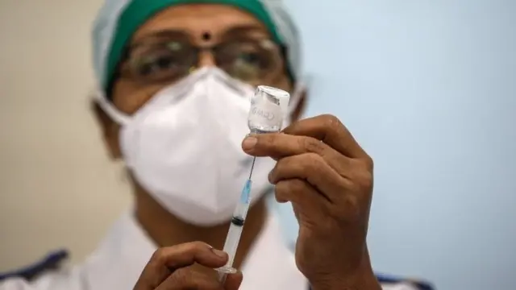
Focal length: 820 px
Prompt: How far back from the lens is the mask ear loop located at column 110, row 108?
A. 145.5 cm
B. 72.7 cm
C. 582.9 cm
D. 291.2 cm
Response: B. 72.7 cm

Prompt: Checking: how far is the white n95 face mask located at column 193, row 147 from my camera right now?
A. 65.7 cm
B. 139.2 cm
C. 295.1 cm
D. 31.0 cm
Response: A. 65.7 cm

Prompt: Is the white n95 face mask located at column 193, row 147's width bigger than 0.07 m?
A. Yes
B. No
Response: A. Yes

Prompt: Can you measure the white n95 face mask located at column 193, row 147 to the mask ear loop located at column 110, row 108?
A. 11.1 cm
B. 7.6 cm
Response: A. 11.1 cm

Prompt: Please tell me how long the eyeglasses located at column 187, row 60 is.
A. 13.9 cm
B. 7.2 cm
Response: A. 13.9 cm

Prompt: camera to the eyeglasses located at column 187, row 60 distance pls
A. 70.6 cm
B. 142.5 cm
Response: A. 70.6 cm

